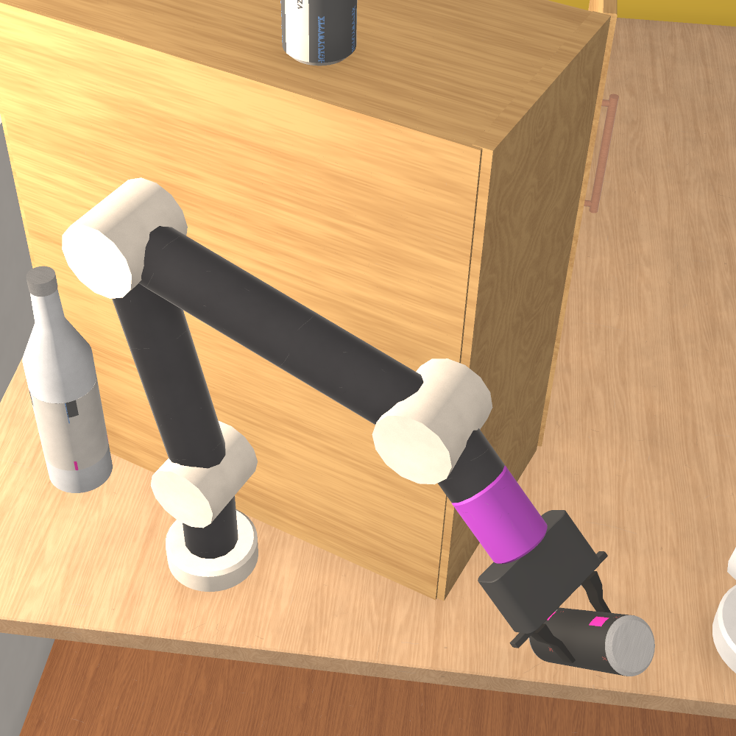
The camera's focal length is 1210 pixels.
Q: Tell which is farther away: the can @ <600, 641> or the surface at <367, 499>.
A: surface at <367, 499>
Q: The bottle @ <64, 392> closer than 2.8 meters to the lens? Return a boolean.
A: true
Q: In this image, which is closer: the surface at <29, 375> or the surface at <173, 103>?
A: surface at <173, 103>
